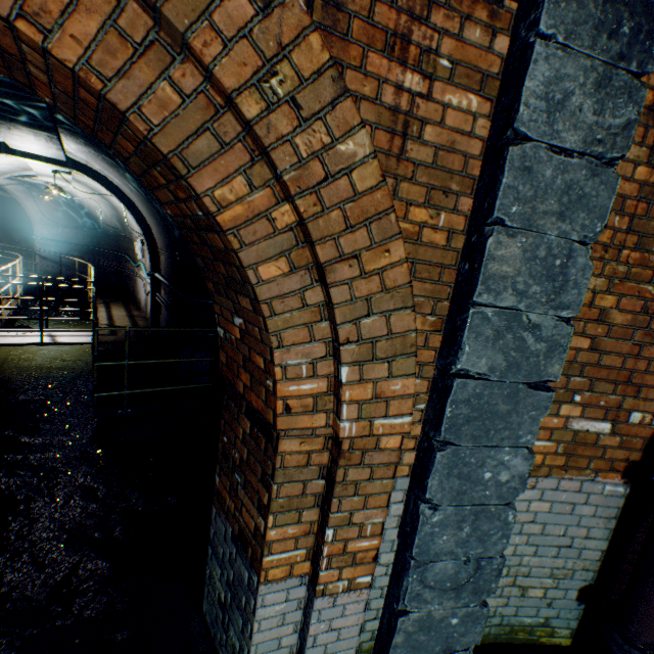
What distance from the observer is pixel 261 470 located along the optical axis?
6.29 feet

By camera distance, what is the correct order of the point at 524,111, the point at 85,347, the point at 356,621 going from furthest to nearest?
the point at 85,347, the point at 356,621, the point at 524,111

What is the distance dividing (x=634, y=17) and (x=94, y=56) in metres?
2.23

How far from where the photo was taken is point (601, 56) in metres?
1.48

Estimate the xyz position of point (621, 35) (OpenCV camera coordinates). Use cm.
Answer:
(133, -132, 148)

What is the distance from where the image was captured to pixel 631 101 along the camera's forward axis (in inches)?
61.5

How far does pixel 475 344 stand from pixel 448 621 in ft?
6.10

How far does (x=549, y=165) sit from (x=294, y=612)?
9.50 ft

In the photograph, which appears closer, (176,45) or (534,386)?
(176,45)

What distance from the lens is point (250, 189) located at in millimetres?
1346

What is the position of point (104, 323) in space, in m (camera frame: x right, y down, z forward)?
(-6.11, -0.10, 8.98)

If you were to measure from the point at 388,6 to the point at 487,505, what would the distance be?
2574 mm

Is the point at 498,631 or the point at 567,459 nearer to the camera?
the point at 567,459

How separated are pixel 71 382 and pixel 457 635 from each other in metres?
8.58

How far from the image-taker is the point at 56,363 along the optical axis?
27.4 feet

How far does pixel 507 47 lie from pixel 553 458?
2423 mm

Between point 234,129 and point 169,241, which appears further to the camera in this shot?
point 169,241

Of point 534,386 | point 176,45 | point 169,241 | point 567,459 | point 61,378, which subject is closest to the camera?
point 176,45

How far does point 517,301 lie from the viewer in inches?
66.1

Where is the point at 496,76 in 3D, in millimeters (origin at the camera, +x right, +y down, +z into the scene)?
(819, -1215, 1584)

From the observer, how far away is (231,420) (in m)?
2.26

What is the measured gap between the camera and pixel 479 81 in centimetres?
157

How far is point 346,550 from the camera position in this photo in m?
1.86
